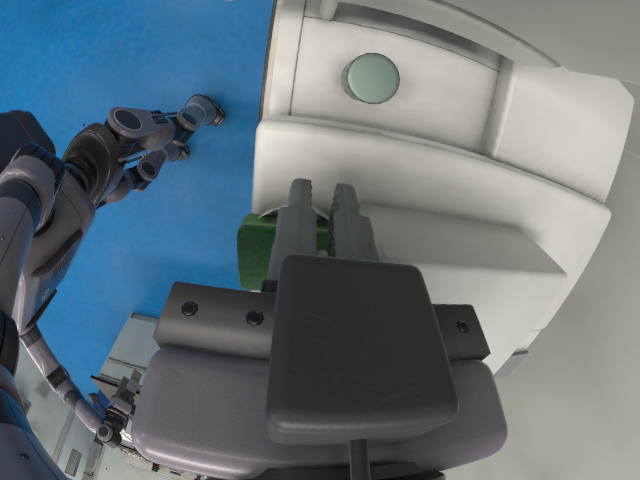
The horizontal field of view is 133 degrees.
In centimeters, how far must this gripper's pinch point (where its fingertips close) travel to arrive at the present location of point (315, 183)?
7.6

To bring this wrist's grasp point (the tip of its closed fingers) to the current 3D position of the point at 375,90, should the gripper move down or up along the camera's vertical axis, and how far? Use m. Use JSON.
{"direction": "up", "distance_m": 0.075}

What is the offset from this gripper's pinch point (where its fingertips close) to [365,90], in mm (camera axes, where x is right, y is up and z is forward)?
(29, 74, 1)

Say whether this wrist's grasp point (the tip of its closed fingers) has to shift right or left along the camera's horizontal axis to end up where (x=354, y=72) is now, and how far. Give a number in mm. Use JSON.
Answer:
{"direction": "right", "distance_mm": 22}

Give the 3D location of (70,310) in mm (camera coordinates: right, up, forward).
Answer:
(-2773, -783, 2116)

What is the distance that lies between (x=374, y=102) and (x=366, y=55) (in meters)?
0.032

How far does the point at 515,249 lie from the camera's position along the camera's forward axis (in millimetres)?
207

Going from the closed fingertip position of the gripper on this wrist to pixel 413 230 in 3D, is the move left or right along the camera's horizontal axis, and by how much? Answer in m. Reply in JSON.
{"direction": "right", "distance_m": 0.072}

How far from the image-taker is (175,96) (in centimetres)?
123.7

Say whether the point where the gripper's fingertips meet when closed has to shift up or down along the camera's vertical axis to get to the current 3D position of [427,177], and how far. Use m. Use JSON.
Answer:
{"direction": "up", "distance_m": 0.033}

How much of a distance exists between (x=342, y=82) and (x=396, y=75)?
4.4cm

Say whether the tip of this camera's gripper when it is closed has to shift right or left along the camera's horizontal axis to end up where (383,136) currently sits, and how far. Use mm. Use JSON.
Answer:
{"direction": "right", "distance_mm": 53}

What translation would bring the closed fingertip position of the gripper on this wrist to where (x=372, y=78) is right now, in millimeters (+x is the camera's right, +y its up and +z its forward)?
(33, 81, -3)

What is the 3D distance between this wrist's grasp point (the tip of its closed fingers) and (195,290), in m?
0.100

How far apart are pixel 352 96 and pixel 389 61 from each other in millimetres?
40

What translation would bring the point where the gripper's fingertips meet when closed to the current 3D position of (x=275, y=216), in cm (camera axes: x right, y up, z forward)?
(-3.8, -0.2, 7.7)

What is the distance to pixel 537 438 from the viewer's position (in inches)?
24.82

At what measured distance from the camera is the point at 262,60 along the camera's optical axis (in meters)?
1.183

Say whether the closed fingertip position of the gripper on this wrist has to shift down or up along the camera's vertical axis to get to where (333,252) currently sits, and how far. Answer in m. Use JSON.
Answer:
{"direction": "down", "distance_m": 0.028}

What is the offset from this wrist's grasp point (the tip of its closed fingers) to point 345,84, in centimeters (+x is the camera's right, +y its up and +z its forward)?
(1.7, 8.5, 1.1)
